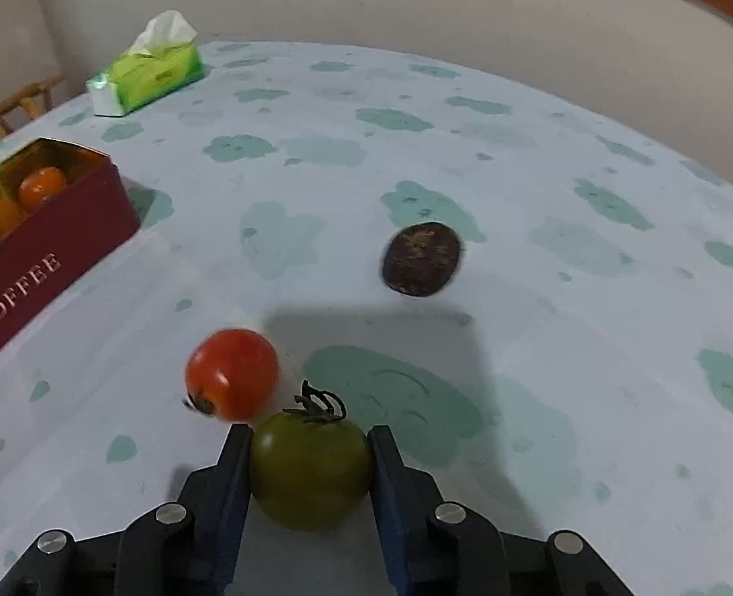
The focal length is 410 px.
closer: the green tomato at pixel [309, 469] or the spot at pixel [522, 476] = the green tomato at pixel [309, 469]
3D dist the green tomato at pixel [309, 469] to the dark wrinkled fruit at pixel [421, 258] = 0.102 m
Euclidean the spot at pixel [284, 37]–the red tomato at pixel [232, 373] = 0.994 m
